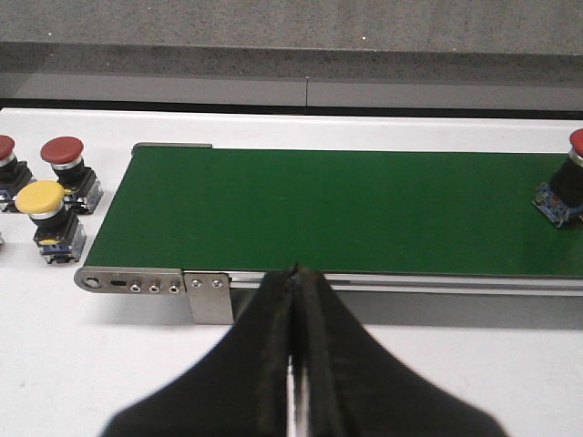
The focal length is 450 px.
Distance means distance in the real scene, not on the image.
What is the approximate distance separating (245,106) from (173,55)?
112 mm

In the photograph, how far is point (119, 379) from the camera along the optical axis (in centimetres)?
34.1

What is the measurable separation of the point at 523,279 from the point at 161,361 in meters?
0.28

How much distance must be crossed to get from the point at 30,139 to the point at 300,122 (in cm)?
33.7

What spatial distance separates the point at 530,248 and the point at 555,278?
0.03 meters

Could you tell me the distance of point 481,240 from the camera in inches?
13.98

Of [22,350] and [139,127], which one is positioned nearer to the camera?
[22,350]

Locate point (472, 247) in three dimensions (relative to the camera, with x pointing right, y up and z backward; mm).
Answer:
(140, -38, -350)

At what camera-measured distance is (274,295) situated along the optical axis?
102 millimetres

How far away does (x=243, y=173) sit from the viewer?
0.41 meters

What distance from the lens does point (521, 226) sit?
0.37m

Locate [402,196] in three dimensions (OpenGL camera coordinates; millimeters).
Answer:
(97, 2, -393)

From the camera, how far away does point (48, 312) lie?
38.1 cm

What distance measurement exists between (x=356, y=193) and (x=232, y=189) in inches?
4.34

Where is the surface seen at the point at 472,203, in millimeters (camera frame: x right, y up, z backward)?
(155, -4, -386)

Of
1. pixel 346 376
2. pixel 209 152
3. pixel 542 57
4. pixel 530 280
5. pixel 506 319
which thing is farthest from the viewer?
pixel 542 57

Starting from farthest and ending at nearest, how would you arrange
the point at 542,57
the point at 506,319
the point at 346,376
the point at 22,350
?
the point at 542,57 > the point at 506,319 > the point at 22,350 > the point at 346,376

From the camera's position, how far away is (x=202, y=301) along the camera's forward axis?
35.3cm

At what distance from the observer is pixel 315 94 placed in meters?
0.59

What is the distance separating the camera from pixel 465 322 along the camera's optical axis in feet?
1.25

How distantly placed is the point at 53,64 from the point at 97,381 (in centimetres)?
40.8

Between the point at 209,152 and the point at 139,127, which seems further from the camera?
the point at 139,127
